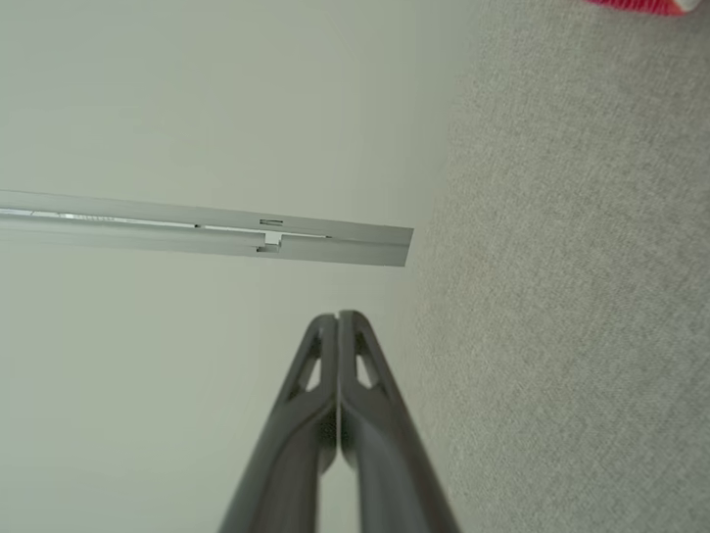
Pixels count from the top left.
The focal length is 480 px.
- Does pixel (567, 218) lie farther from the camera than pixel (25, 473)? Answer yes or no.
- No
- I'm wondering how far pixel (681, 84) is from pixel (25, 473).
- It's about 1249 millimetres.
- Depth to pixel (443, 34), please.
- The depth is 651 millimetres.
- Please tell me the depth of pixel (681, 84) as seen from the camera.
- Around 165 millimetres.
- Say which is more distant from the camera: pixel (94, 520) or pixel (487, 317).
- Pixel (94, 520) is further away.
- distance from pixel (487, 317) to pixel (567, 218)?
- I get 79 millimetres.
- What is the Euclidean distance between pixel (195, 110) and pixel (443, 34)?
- Best guess: 346 millimetres.
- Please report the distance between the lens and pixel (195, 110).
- Pixel (195, 110) sits about 659 millimetres away.
